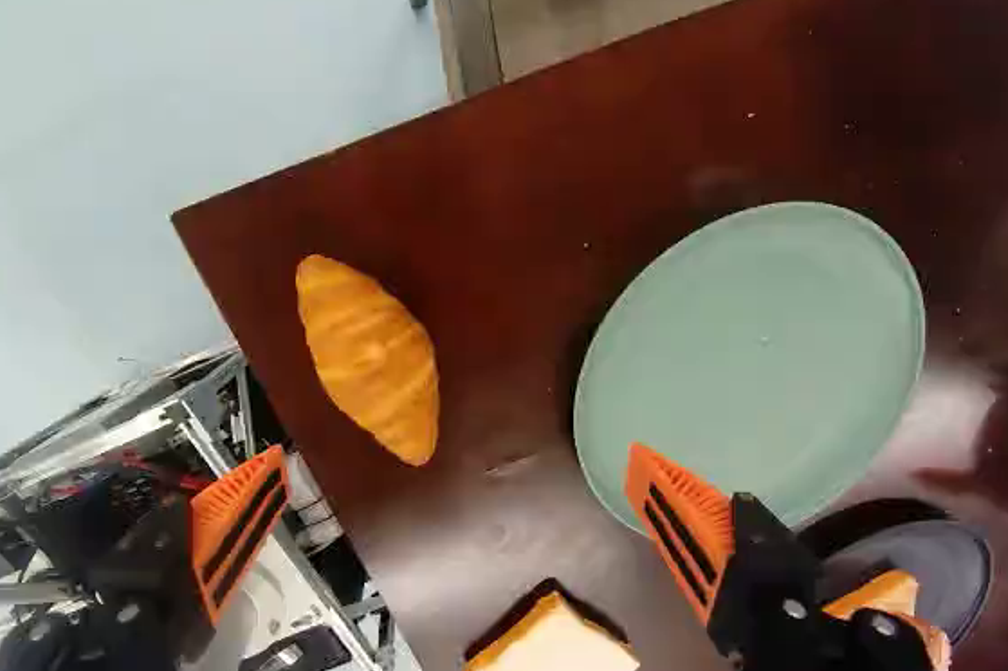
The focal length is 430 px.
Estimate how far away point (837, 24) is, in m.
0.244
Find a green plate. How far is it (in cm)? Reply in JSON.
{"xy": [758, 356], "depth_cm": 30.5}
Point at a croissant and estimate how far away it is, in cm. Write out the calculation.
Location: (374, 356)
Edge pixels: (295, 281), (437, 423)
Size in pixels = sqrt((437 - 295)^2 + (423 - 281)^2) = 201 px
Physical size: about 12.1 cm
Depth = focal length * physical size / size in pixels = 430 * 12.1 / 201 = 25.9 cm
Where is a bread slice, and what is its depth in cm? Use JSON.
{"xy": [554, 662], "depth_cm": 37.1}
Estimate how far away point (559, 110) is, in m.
0.249
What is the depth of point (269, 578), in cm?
57.6
